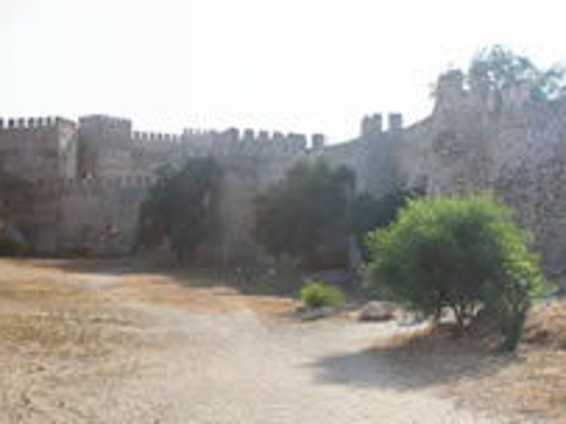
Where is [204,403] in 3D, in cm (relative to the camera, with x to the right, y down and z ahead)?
(-66, 160, 865)

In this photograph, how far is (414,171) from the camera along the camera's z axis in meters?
37.1

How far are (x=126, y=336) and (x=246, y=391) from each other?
4971 millimetres

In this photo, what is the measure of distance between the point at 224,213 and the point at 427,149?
14695mm

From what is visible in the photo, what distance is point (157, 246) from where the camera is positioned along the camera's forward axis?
4737cm

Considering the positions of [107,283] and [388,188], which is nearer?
[107,283]

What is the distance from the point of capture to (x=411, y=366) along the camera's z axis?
1143cm

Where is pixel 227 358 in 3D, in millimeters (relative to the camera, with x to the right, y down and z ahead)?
(-656, 1714, 12079)

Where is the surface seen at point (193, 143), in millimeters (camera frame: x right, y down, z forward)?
(-4952, -3784, 57036)

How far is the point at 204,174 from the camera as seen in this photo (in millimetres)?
45523

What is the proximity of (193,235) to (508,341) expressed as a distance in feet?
109

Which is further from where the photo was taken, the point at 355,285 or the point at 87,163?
the point at 87,163

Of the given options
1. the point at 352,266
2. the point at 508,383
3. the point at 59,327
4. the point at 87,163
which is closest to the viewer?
the point at 508,383

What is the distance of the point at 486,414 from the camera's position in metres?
8.26

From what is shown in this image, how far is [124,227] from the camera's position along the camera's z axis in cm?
5022

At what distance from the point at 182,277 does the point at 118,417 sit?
26.5 meters

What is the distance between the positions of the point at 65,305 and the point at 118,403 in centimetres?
1114

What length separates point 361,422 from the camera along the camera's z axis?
7.94 meters

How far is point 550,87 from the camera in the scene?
4926 cm

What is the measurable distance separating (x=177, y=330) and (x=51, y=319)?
202 cm

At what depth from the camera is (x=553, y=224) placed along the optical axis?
24.0 metres

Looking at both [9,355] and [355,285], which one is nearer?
[9,355]

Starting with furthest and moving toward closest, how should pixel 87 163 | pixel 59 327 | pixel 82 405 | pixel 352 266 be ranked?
pixel 87 163, pixel 352 266, pixel 59 327, pixel 82 405
